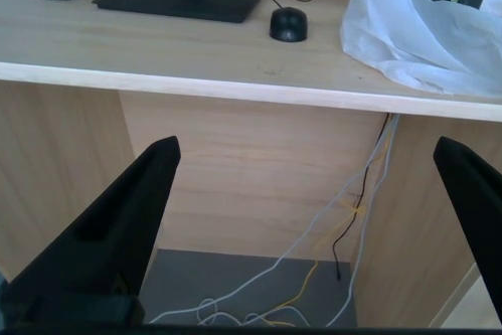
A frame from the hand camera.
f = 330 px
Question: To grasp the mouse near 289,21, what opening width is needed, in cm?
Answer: It's about 4.6 cm across.

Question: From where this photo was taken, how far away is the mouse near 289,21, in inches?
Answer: I'd say 16.0 in.

